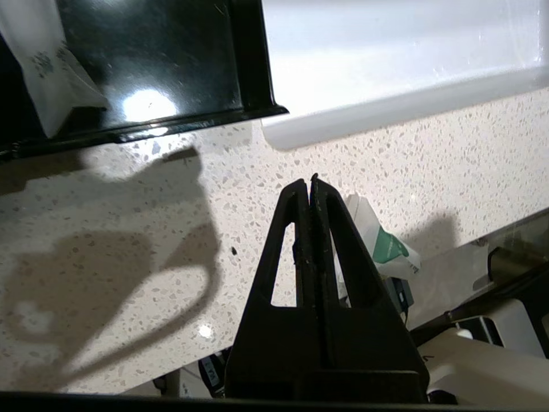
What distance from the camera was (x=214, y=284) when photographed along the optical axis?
25.6 centimetres

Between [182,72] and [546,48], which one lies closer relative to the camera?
[182,72]

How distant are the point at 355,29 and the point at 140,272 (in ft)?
1.125

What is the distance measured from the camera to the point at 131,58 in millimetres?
199

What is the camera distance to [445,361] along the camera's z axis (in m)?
0.374

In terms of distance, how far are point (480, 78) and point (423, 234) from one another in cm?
27.1

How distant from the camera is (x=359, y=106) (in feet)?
1.336

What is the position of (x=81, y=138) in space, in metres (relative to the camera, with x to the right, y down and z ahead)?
(-0.094, -0.033, 0.182)

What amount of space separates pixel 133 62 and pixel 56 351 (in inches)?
6.89

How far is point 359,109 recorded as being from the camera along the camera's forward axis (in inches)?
15.12

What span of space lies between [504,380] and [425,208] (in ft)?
0.534

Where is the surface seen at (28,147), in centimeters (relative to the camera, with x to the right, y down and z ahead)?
(-11.8, -2.8, 17.9)

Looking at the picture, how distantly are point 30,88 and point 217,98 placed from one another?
9.2 centimetres

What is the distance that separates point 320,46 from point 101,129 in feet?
0.895

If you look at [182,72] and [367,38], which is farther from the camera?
[367,38]

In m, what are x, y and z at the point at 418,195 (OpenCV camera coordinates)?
(0.123, -0.009, 0.316)

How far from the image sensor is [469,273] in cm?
167.5

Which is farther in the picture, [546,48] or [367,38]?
[546,48]

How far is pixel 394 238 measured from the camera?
263 millimetres

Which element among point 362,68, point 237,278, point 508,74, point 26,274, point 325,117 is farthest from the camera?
point 508,74

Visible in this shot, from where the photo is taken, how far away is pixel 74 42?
0.613ft

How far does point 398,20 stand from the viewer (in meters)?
0.437

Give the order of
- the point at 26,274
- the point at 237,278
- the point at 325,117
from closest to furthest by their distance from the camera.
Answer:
1. the point at 26,274
2. the point at 237,278
3. the point at 325,117
